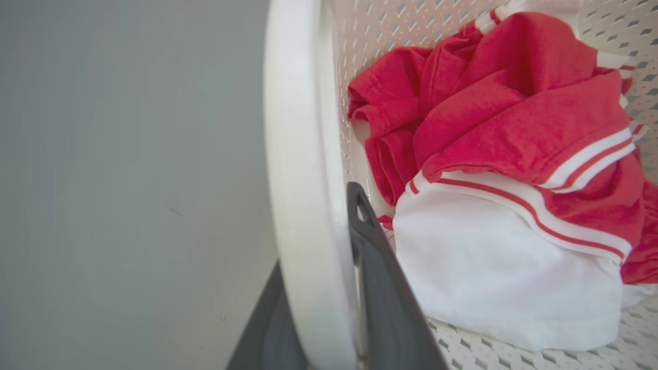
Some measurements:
<question>Less than 4in from the camera: is that where the point at (x=110, y=123) is?</question>
<answer>No.</answer>
<question>If I drew a straight line from the point at (x=141, y=146) to the point at (x=442, y=102), how long would it be (inches)?</question>
<answer>9.3</answer>
<question>the depth at the point at (x=233, y=318) (inches)?</question>
<answer>8.0</answer>
<question>So how far away from us is the point at (x=495, y=263) in this picture (inches)?</question>
<answer>5.5</answer>
<question>How far does the point at (x=125, y=306) lie from the point of view of this shot (inches)?</question>
<answer>7.9</answer>
<question>Give me the depth of the point at (x=442, y=102). (in inches)</question>
<answer>5.6</answer>
<question>From this vantage point, how far off is the point at (x=141, y=146) (inches)?</question>
<answer>8.2</answer>
<question>In this picture, how far from the camera is the point at (x=183, y=71) (inches)?</question>
<answer>8.4</answer>
